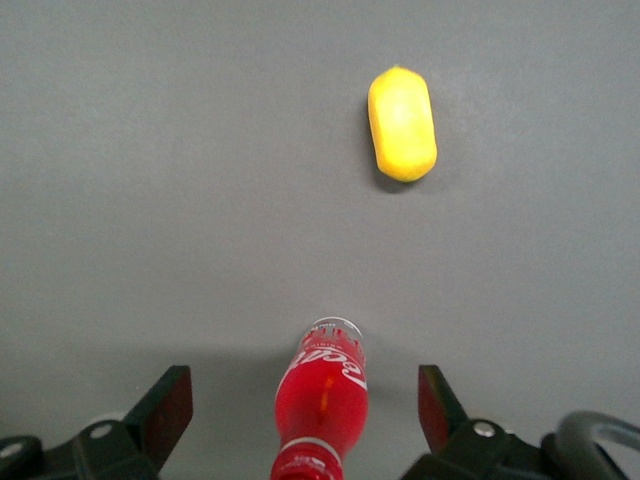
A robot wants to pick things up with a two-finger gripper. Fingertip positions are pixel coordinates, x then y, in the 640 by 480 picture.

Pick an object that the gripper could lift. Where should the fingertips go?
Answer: [[357, 137], [438, 123]]

